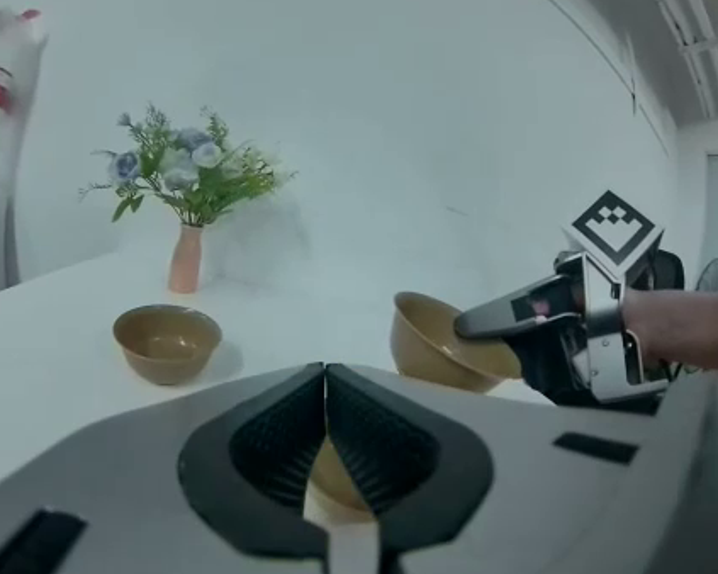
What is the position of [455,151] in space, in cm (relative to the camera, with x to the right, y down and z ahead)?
(28.1, -36.3, 63.7)

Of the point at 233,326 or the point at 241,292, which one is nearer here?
the point at 233,326

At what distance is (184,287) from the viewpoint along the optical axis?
0.418 meters

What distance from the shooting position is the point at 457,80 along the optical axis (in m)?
0.574

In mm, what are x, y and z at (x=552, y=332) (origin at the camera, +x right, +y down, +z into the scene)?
(163, 43, 198)

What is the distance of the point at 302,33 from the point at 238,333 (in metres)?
0.695

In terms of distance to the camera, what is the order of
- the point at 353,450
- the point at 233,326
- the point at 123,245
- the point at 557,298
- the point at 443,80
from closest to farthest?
the point at 353,450, the point at 557,298, the point at 233,326, the point at 123,245, the point at 443,80

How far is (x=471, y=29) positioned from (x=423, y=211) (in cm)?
62.7

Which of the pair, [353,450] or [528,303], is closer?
[353,450]

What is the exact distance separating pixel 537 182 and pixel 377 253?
2.071ft

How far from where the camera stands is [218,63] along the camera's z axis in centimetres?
39.5

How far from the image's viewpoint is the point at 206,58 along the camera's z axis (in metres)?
0.381

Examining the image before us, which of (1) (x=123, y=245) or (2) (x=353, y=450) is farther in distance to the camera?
(1) (x=123, y=245)

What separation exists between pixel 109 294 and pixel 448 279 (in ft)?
2.619

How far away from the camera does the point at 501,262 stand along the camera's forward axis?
79.1 cm

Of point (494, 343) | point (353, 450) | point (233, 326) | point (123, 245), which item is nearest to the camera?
point (353, 450)

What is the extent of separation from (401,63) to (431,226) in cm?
45.2

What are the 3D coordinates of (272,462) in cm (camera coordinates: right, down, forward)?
(-2.5, 5.6, 7.3)

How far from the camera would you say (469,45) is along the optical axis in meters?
0.549

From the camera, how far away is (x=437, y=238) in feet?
2.283

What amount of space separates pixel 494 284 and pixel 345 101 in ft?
2.322

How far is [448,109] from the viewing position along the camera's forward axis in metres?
0.594

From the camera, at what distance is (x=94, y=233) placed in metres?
0.430
